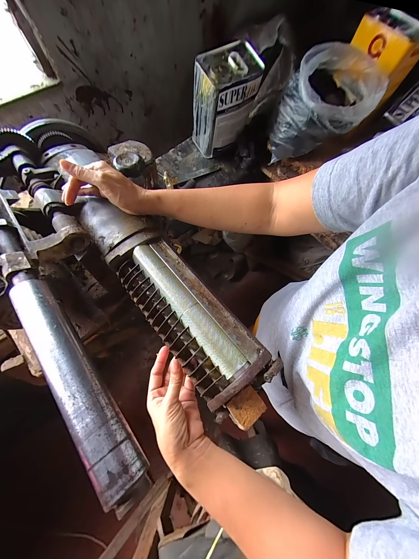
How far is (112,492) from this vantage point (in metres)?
0.156

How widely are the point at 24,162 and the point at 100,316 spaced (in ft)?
1.106

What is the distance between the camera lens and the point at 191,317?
0.277m

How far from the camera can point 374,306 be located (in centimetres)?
20.4

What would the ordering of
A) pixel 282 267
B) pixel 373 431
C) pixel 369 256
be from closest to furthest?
pixel 373 431 < pixel 369 256 < pixel 282 267

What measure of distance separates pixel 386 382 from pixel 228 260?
4.148 ft

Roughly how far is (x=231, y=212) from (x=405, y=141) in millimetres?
201

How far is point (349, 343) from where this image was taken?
0.207 m

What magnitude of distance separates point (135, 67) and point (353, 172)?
3.206 feet

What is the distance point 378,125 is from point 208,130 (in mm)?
549

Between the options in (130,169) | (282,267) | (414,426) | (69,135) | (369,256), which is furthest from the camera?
(282,267)

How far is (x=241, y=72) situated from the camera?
1.722 ft

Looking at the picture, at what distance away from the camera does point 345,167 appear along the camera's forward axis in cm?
23.0

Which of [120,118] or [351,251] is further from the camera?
[120,118]

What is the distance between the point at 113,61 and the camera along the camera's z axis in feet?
2.330

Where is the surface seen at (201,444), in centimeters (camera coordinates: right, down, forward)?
(-1.1, 21.3, 25.9)

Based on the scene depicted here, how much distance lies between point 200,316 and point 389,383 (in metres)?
0.202

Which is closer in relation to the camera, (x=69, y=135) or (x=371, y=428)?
(x=371, y=428)

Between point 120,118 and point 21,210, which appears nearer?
point 21,210

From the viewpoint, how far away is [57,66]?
2.051ft

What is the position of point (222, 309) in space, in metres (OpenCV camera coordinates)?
(0.019, 0.044, 0.290)

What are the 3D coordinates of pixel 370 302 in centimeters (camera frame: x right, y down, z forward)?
(16.7, 2.4, 20.8)

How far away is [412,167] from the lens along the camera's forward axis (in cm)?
18.0
